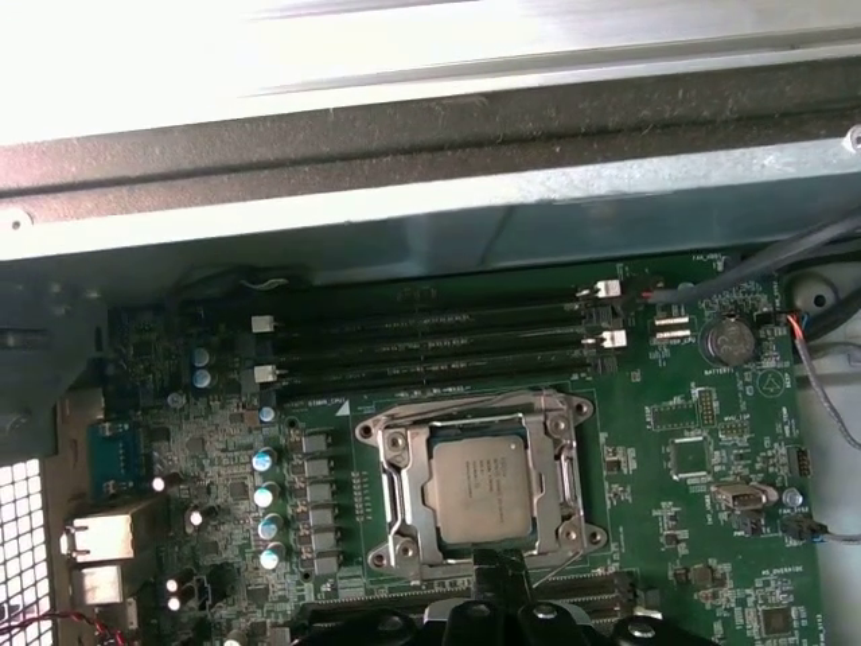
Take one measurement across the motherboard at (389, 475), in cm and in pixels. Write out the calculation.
Actual size ≈ 30.6 cm
Edges: (93, 496), (803, 446)
Apparent size = √((803 - 93)² + (496 - 446)²) = 712 px
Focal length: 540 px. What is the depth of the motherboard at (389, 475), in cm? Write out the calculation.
Depth = focal length · actual size / apparent size = 540 · 30.6 / 712 = 23.2 cm
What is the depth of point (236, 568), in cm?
23.0
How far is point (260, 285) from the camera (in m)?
0.216
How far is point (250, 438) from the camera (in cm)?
23.2
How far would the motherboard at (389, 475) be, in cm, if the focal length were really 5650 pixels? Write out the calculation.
Depth = focal length · actual size / apparent size = 5650 · 30.6 / 712 = 242.8 cm
